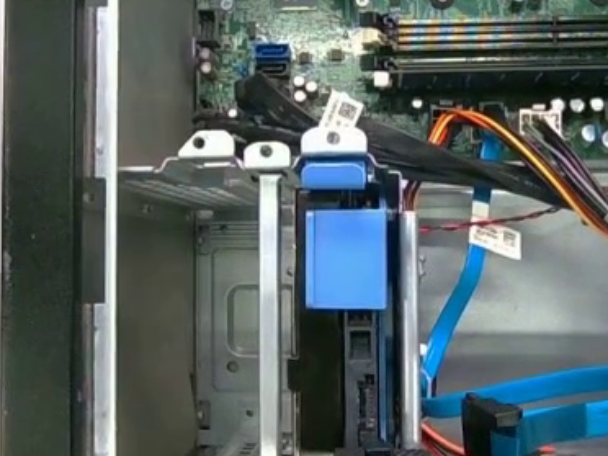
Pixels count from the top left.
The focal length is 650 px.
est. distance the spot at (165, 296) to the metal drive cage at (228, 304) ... 0.06 m
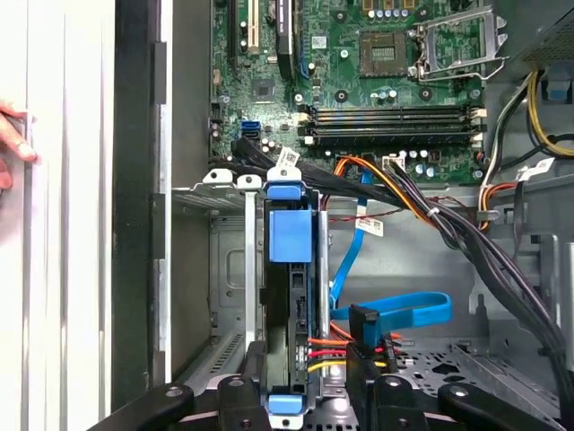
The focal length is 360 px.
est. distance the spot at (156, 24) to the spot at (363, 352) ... 0.18 m
